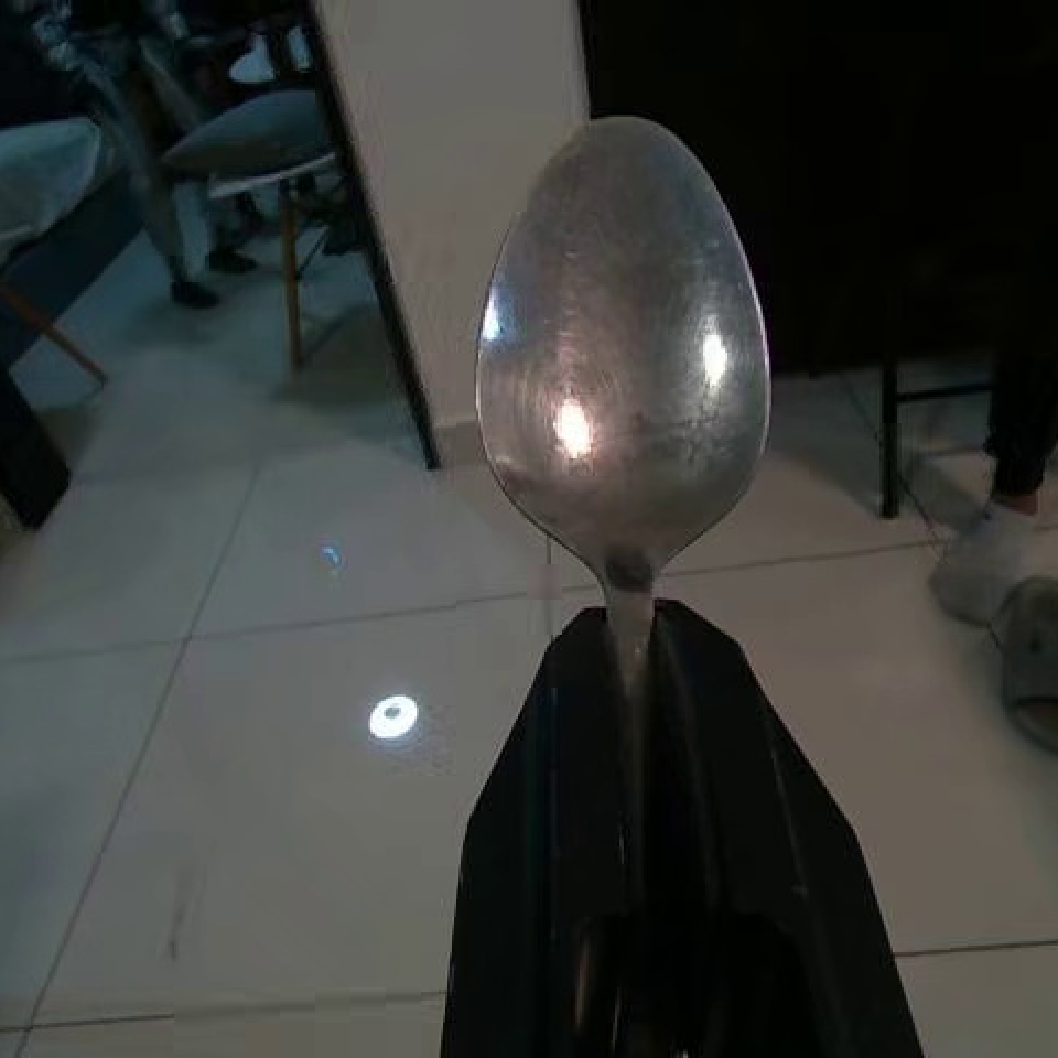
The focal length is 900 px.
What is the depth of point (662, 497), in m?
0.11
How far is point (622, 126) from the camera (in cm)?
12.4
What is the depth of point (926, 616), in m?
1.08
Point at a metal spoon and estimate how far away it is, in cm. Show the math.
Pixel: (622, 364)
Endpoints: (481, 436), (765, 436)
Size in pixels = 765 - 481 = 284 px
True size ≈ 3.7 cm
Distance = focal length · true size / size in pixels = 900 · 3.7 / 284 = 11.7 cm
